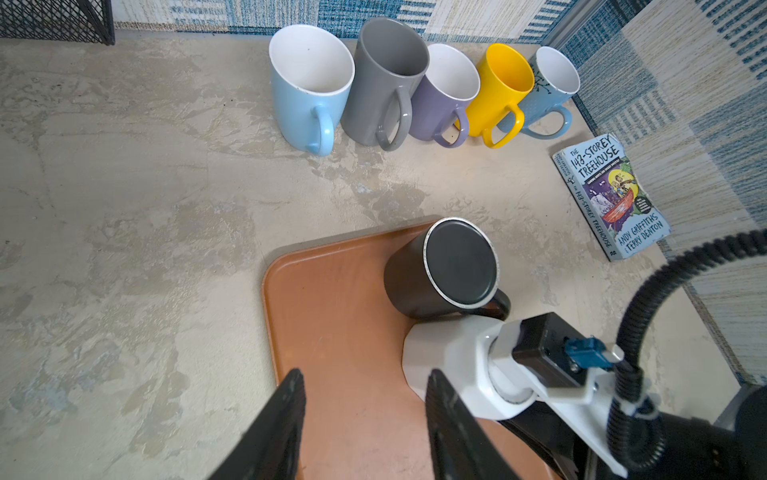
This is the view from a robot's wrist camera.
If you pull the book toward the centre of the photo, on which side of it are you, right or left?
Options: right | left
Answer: left
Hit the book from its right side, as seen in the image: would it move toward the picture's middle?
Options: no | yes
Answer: yes
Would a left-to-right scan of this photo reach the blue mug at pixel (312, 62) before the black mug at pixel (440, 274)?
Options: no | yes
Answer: yes
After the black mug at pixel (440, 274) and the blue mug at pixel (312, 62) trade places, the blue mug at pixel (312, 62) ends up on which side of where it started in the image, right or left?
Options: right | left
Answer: right
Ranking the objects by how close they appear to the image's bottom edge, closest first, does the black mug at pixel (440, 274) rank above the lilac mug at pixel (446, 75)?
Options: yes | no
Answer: yes
